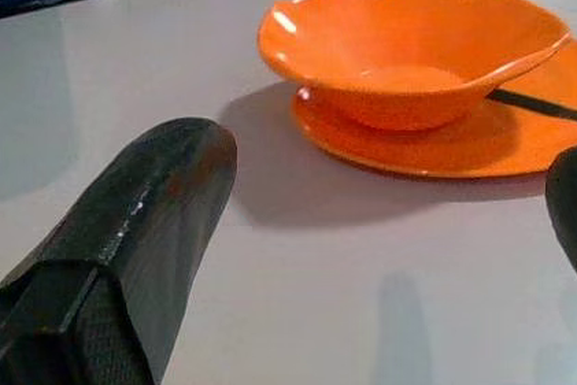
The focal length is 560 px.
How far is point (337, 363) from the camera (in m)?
0.220
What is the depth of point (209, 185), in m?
0.092
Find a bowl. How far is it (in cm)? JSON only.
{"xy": [404, 55], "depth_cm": 41.5}
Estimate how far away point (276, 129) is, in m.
0.375
